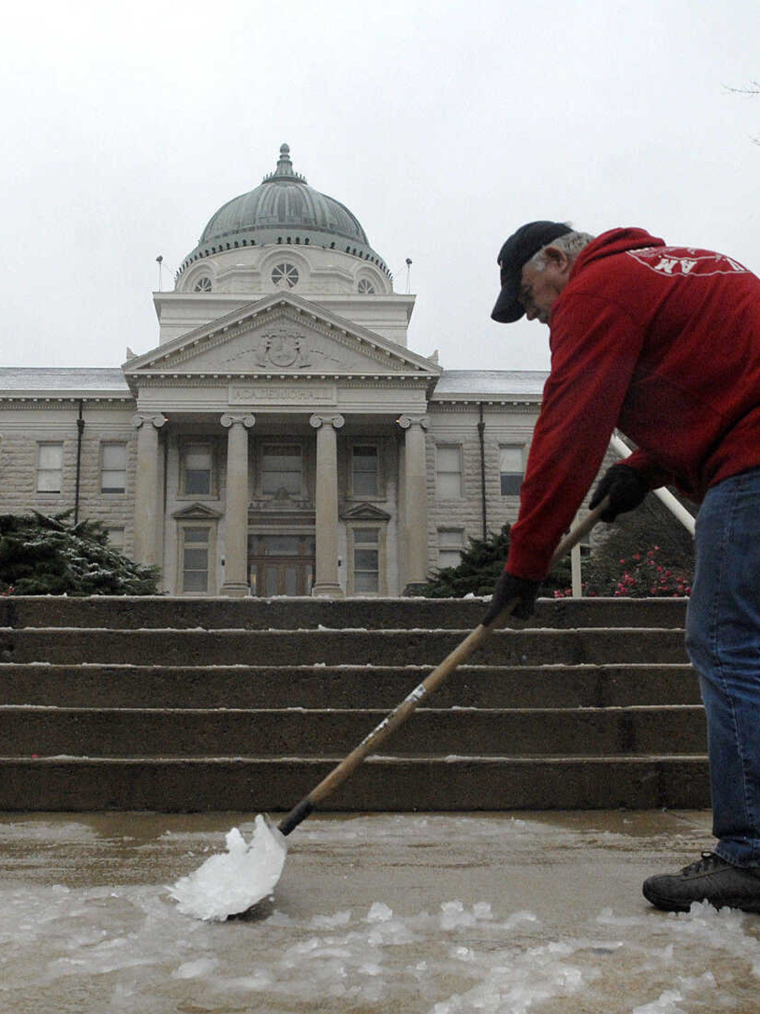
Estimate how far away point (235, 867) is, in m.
2.420
